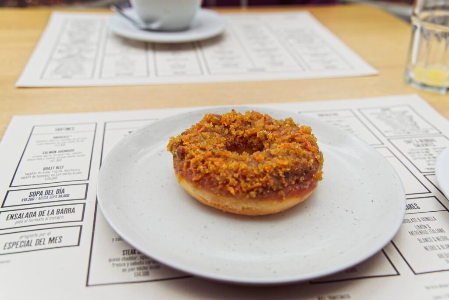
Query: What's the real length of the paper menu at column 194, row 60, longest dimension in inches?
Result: 14.8
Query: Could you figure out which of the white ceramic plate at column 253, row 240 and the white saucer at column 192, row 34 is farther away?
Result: white saucer
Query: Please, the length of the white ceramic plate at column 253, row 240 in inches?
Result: 8.4
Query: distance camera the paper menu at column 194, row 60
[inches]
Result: 26.8
